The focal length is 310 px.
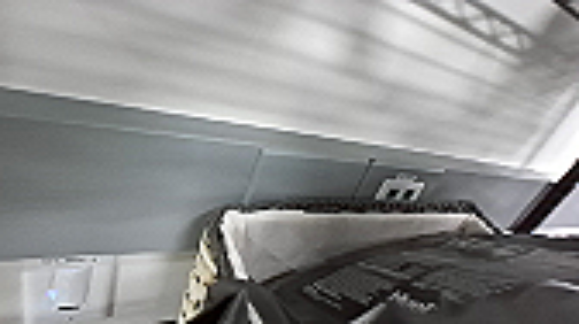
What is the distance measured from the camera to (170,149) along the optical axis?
23.8 cm

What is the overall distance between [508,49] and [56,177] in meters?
0.500

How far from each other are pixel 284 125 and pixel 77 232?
0.669 feet

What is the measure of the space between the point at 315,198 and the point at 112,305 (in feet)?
0.874

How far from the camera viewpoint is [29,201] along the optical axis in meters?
0.217

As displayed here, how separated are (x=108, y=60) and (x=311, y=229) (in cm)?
22.5

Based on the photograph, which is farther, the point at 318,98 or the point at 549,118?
the point at 549,118

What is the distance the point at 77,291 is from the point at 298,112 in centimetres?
29.9

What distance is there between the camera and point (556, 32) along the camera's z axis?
1.321 ft

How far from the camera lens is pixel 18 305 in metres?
0.309

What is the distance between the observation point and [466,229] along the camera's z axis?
426mm

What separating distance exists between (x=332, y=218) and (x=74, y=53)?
10.04 inches

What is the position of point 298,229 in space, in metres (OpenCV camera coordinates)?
(0.012, 0.057, 0.301)

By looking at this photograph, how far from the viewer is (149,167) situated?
23.9 cm

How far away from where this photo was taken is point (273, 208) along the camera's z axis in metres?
0.289

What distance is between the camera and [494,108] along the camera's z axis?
443mm

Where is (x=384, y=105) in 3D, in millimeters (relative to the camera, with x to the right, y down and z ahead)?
(114, -76, 358)

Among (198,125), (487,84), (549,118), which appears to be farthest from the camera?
(549,118)

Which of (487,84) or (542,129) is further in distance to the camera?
(542,129)

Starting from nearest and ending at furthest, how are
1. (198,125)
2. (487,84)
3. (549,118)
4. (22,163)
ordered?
(22,163) < (198,125) < (487,84) < (549,118)

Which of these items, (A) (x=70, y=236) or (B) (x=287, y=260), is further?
(B) (x=287, y=260)

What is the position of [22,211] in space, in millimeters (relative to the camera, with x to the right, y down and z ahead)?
(-188, 30, 219)

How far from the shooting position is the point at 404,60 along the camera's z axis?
1.096ft
